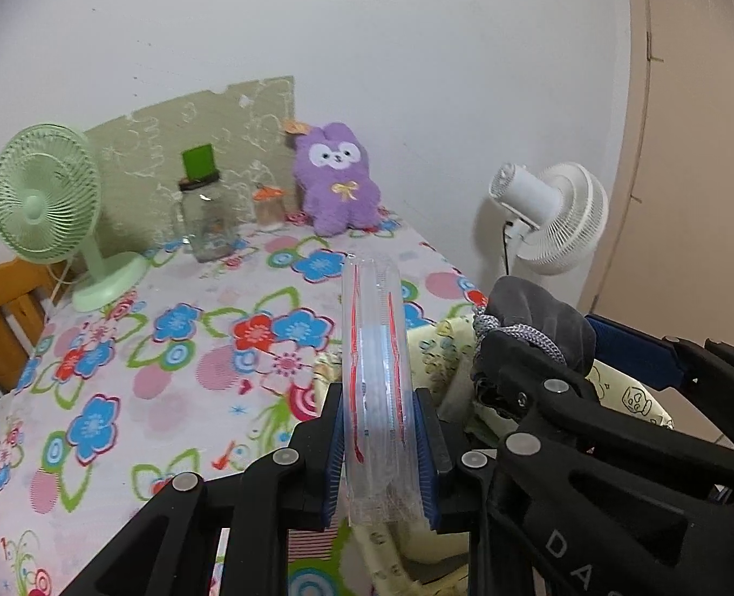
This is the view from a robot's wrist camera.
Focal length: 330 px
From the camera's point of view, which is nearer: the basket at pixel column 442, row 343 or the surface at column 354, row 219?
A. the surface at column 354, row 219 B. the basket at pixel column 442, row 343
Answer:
B
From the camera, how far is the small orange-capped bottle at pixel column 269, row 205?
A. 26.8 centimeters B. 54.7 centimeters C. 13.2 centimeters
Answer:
B
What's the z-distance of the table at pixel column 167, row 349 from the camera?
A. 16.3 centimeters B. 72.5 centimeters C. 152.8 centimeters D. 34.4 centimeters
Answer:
D
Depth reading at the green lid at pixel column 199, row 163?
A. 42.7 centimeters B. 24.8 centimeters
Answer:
A
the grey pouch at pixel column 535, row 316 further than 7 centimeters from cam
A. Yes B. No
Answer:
A
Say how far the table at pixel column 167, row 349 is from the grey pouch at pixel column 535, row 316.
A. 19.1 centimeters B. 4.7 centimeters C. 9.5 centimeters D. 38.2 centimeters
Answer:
D
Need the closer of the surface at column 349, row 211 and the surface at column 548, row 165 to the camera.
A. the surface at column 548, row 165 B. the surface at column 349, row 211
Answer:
B
